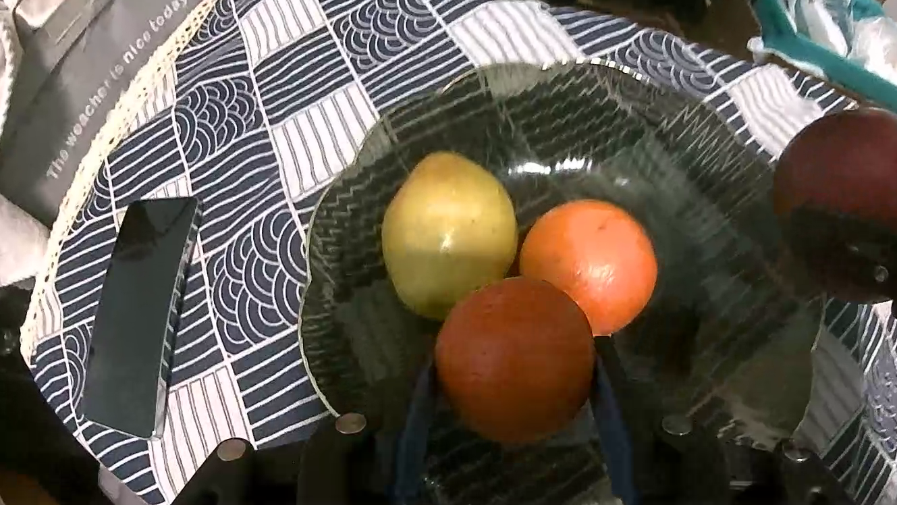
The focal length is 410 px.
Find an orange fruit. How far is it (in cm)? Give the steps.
Location: (586, 247)
Edges: (542, 216), (646, 303)
Size in pixels = √((646 - 542)² + (303 - 216)²) = 136 px
True size ≈ 6.1 cm
Distance = focal length · true size / size in pixels = 410 · 6.1 / 136 = 18.4 cm
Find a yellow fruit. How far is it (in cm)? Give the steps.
Location: (447, 225)
Edges: (387, 270), (504, 189)
Size in pixels = √((504 - 387)² + (270 - 189)²) = 142 px
True size ≈ 6.4 cm
Distance = focal length · true size / size in pixels = 410 · 6.4 / 142 = 18.5 cm
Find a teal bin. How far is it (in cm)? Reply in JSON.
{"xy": [849, 76], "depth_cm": 37.4}
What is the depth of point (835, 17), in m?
0.39
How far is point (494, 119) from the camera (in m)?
0.25
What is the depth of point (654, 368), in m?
0.20
